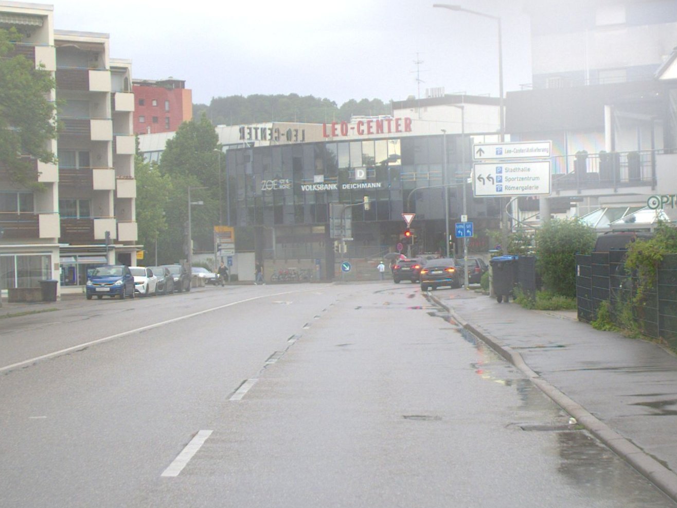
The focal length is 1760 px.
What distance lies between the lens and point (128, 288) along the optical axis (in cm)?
7780

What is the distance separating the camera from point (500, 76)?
1973 inches

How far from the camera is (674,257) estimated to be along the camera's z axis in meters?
23.7

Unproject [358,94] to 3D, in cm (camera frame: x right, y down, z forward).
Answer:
(58, -453, 5056)

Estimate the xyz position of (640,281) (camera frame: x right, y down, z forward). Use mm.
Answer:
(4678, 430, 27260)

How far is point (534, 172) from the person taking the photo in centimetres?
5003

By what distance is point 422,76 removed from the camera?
165 ft

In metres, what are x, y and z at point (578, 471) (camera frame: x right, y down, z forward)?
(6.75, 6.07, 49.42)

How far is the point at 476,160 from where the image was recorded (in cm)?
5075

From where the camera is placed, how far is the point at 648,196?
201 ft

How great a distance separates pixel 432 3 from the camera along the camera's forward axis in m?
50.1

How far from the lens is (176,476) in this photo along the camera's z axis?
38.4 ft

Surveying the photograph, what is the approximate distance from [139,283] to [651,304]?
5439cm
